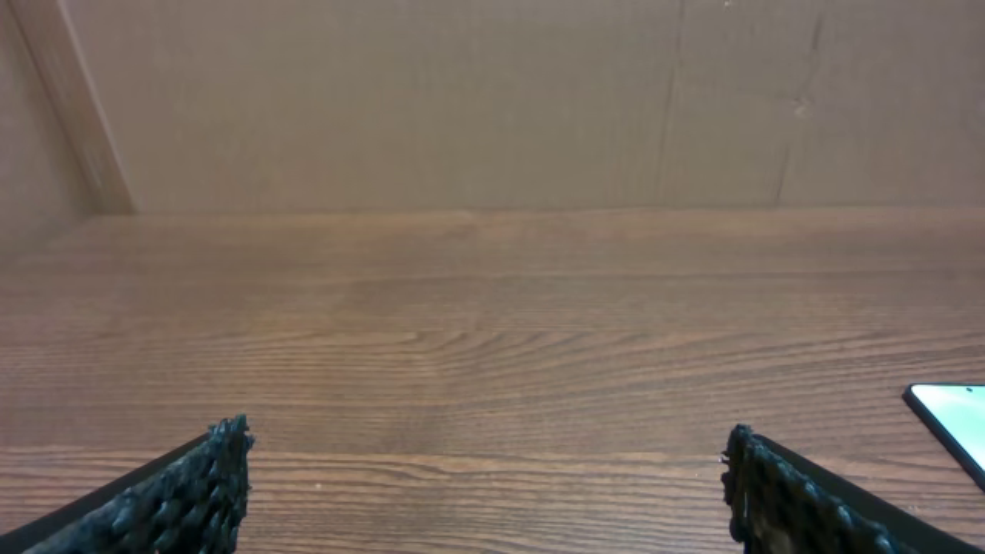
Distance from the jaw tips to the phone along the approach axis? Use inches. Format: JSON
Answer: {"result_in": 6.8}
Before grasping the phone, does the gripper need to go left? Format: JSON
Answer: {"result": false}
